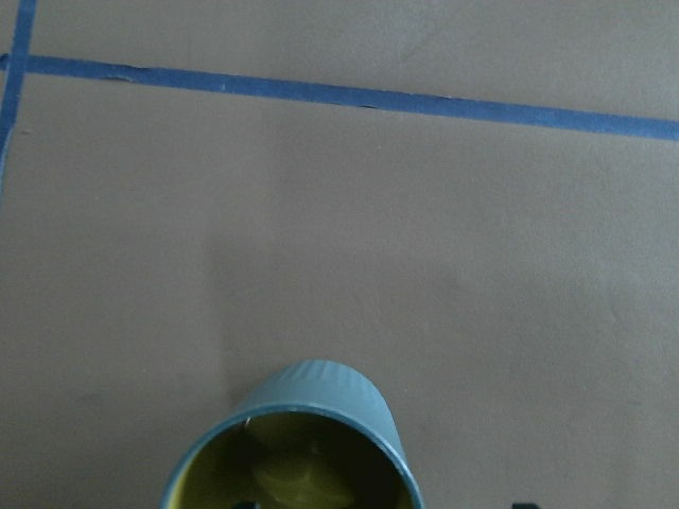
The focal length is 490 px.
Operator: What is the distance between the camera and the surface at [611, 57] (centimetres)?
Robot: It's about 25.2 centimetres away.
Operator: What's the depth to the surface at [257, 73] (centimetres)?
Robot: Around 25.8 centimetres.
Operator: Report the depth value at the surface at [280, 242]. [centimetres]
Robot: It's roughly 25.3 centimetres from the lens.
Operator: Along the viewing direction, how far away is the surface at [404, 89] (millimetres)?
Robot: It's roughly 255 millimetres from the lens.
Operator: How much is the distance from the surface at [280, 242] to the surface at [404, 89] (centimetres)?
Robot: 10.2 centimetres or so.
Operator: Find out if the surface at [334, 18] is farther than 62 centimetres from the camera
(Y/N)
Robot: N
